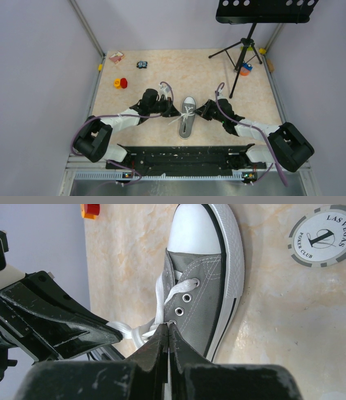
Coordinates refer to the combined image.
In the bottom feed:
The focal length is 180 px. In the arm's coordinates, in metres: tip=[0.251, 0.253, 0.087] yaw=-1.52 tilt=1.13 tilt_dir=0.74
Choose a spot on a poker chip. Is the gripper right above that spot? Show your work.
Poker chip: pixel (322, 234)
Going straight down, the gripper lands at: (199, 322)
Offset right in the image ≈ 0.083 m
Offset up in the image ≈ 0.071 m
Image right, in the arm's axes = (cos(yaw), sin(yaw)) = (cos(-1.52), sin(-1.52)) = (0.051, -0.999)
Image up, in the arm's axes = (-sin(yaw), cos(yaw)) = (0.999, 0.051)
Move = offset right · image right + offset up · image up = 0.083 · (0.051, -0.999) + 0.071 · (0.999, 0.051) = (0.075, -0.079) m
New position = tip + move = (0.251, 0.253) + (0.075, -0.079) = (0.326, 0.174) m
Length of the move = √(0.075² + (-0.079)²) = 0.109 m
Lined up (within 0.02 m)? 0.109 ≥ 0.02, so no
